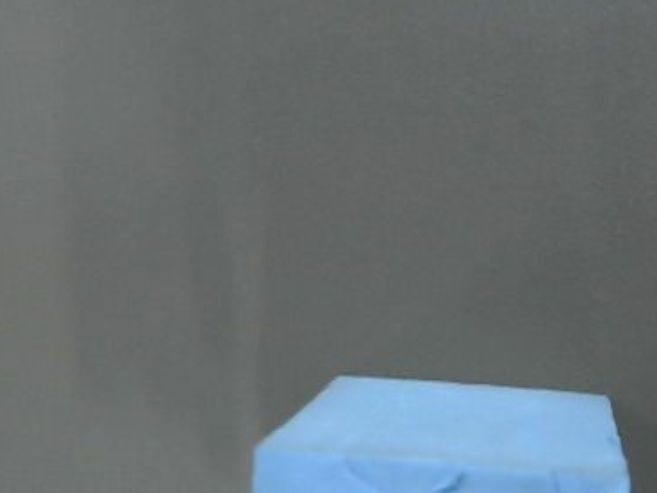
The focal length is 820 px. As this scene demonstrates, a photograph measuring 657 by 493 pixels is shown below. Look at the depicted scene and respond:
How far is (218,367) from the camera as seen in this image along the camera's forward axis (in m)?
0.200

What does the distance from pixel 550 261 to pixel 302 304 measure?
5.8cm

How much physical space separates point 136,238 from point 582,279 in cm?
10.6

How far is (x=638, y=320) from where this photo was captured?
6.87 inches

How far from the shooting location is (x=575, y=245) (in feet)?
0.581

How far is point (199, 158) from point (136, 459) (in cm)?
7.4

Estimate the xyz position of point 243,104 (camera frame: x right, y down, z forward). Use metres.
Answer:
(-0.020, -0.034, 0.195)

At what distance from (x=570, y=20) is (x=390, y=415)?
0.303 feet

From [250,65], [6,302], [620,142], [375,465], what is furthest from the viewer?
[6,302]

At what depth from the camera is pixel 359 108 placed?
0.616ft

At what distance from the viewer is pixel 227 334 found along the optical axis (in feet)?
0.654

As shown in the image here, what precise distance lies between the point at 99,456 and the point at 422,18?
5.15 inches

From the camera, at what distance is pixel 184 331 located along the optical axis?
0.202 m

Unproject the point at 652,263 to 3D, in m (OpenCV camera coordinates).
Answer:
(0.069, 0.004, 0.173)

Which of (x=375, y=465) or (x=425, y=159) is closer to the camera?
(x=375, y=465)

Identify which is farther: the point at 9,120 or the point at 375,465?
the point at 9,120

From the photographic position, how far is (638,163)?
173 mm

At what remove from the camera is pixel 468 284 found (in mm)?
184

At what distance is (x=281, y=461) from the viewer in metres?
0.136

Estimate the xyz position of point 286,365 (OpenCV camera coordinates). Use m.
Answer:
(-0.010, 0.027, 0.196)

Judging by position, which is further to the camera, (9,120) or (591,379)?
(9,120)

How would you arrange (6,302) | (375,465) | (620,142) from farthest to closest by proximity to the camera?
(6,302), (620,142), (375,465)

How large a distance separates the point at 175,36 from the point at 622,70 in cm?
10.4
